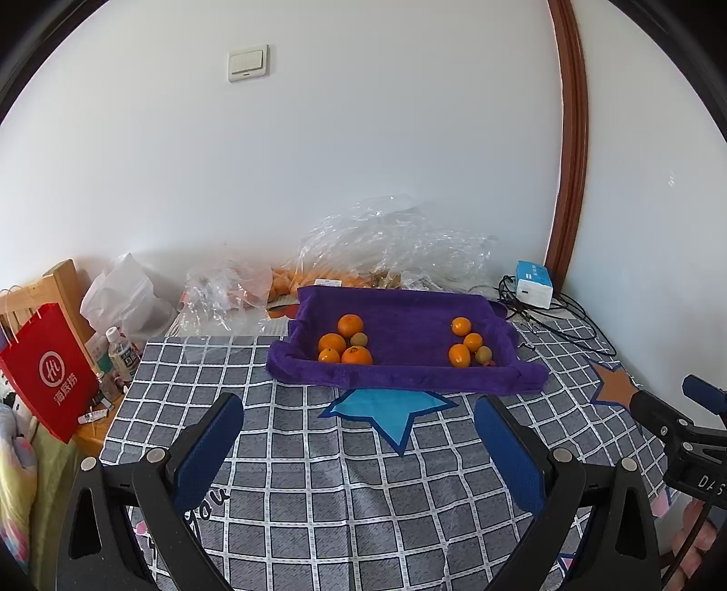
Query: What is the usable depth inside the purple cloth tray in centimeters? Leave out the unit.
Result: 3.5
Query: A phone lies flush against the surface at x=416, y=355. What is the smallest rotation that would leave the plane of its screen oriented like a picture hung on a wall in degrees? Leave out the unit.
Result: 89
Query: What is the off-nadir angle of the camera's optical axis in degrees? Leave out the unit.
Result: 60
